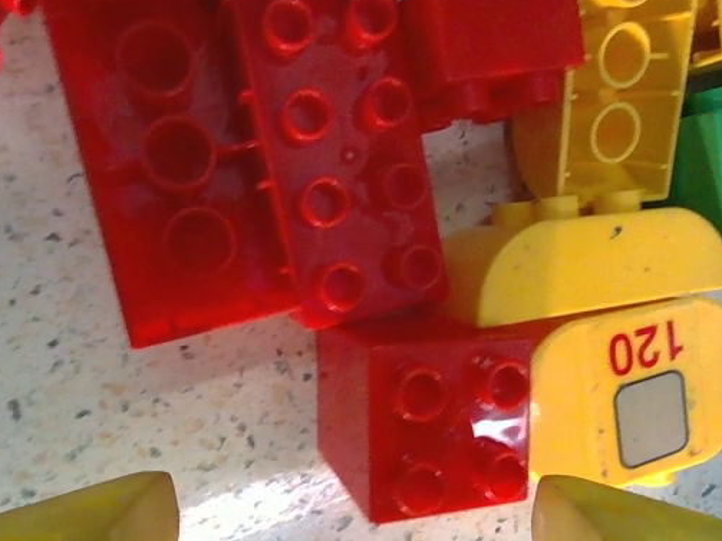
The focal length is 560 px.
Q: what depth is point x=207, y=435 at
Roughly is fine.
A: 12 cm
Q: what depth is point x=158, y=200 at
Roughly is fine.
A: 10 cm
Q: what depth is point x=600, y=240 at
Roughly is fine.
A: 11 cm
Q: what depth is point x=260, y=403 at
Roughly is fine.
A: 12 cm
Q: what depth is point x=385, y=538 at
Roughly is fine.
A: 14 cm
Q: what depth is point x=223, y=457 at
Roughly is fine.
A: 12 cm
